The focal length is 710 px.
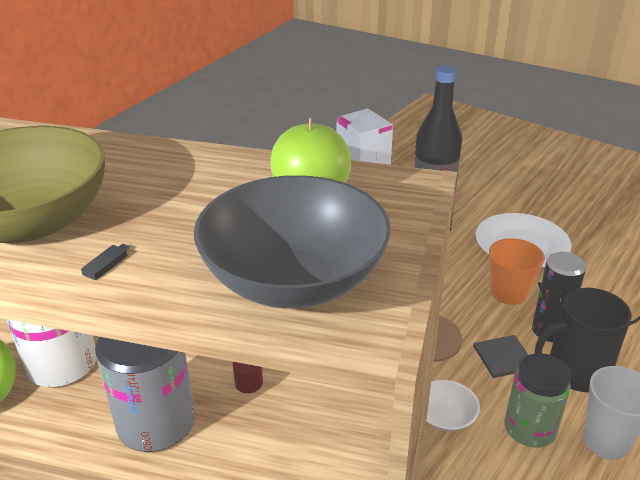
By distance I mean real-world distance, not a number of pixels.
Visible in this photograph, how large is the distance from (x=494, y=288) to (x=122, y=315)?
0.734m

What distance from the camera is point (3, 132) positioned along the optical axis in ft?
2.097

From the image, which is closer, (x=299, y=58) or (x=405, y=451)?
(x=405, y=451)

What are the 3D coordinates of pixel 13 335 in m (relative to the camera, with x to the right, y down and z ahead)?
(-0.293, 0.091, 0.682)

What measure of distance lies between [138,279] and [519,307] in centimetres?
72.8

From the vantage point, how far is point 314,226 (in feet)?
1.913

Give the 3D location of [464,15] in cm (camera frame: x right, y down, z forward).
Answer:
(88.1, -136.9, 435.4)

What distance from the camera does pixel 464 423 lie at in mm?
922

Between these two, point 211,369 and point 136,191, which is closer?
point 136,191

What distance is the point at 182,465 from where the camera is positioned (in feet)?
2.099

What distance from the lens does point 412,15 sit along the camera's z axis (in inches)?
178.27

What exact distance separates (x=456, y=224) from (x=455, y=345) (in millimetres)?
321

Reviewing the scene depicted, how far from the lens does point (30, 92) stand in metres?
3.253

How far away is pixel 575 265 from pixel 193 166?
568 mm

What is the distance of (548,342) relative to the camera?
1.053 meters

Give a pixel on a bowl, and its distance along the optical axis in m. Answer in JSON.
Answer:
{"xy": [451, 406], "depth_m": 0.950}

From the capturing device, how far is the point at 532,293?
45.03 inches
